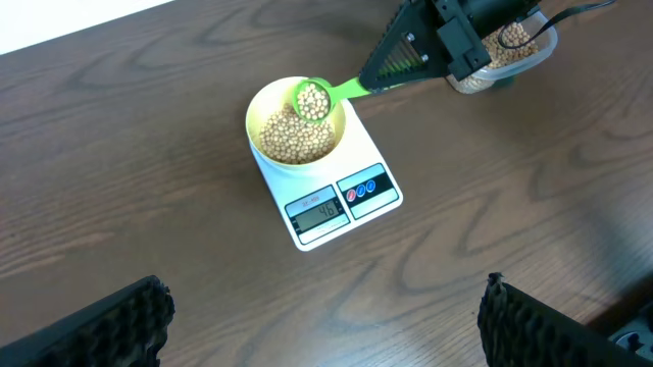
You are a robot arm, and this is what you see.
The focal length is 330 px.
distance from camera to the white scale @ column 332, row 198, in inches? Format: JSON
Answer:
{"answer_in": 16.6}
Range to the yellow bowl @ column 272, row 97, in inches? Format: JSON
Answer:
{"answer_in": 16.2}
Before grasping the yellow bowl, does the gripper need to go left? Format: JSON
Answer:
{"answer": true}
